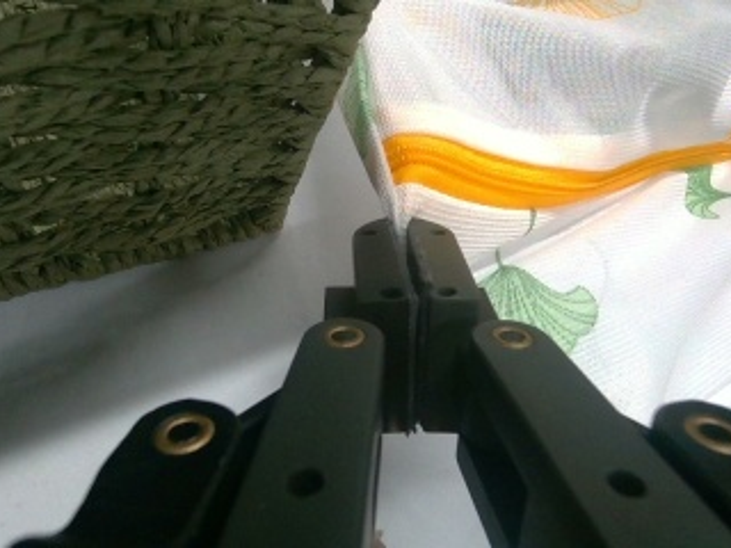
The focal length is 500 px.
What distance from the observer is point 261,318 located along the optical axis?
4.98 inches

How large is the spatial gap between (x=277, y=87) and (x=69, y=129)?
3.5cm

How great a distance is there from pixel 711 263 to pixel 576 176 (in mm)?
73

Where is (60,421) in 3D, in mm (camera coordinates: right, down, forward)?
(-63, 30, 101)

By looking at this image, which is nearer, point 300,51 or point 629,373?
point 300,51

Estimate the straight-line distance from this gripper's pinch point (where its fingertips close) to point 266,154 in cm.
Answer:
3.3

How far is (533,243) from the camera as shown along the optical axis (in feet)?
0.54

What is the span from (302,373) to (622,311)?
0.455ft

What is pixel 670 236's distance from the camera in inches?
7.64

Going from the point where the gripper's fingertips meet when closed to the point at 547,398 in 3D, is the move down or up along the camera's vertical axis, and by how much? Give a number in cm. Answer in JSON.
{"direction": "down", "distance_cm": 2.0}

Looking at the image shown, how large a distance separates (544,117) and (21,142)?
15.8 cm

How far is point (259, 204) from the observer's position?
0.12 metres

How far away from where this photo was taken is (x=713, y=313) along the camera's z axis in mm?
189

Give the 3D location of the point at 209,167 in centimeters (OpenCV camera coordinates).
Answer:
(-3.2, -2.2, 10.2)

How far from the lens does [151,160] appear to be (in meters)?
0.09

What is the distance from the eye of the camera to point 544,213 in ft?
0.56

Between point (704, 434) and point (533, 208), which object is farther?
point (533, 208)

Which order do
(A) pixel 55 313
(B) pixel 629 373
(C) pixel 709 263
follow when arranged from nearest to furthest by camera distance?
1. (A) pixel 55 313
2. (B) pixel 629 373
3. (C) pixel 709 263

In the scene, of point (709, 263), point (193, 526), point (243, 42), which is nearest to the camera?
point (193, 526)

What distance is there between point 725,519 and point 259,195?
0.10m

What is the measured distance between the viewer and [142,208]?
0.10 m

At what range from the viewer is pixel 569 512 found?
0.163 ft

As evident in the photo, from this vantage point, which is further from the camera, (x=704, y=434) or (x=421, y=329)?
(x=421, y=329)

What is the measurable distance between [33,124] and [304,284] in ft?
0.25

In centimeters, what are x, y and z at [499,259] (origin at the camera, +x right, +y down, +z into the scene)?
(4.2, -0.5, 15.5)

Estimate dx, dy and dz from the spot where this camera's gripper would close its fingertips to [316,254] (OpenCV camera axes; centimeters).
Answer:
(-1.9, -0.1, 3.3)

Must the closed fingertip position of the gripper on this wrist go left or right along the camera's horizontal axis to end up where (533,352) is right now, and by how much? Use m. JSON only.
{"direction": "right", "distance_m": 0.020}
